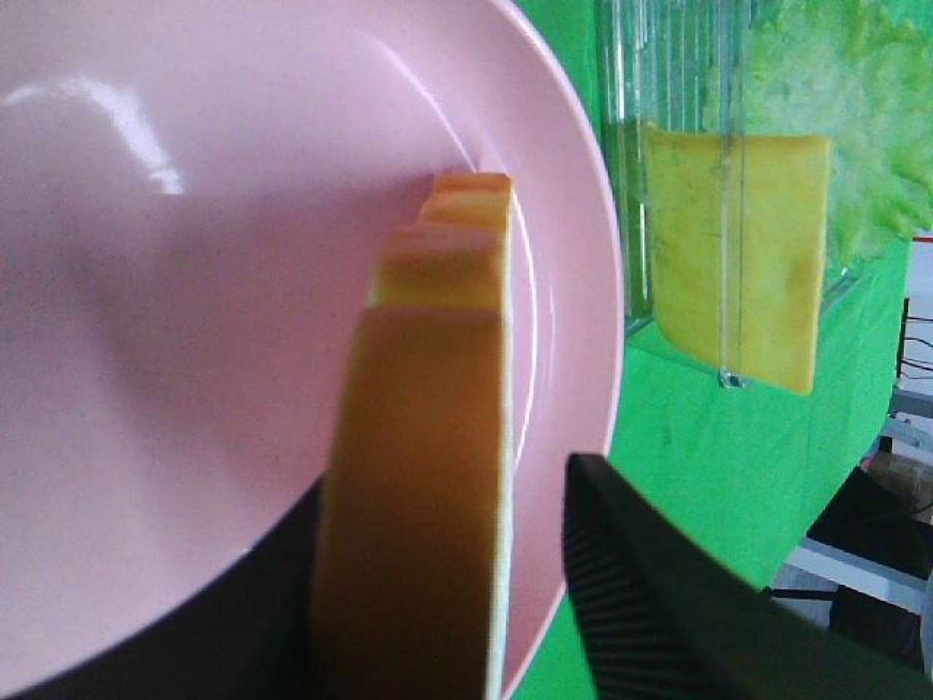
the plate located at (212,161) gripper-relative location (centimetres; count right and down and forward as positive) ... (-4.8, -5.1, 4.2)
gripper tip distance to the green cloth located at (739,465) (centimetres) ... 31.0
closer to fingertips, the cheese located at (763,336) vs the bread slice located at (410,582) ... bread slice
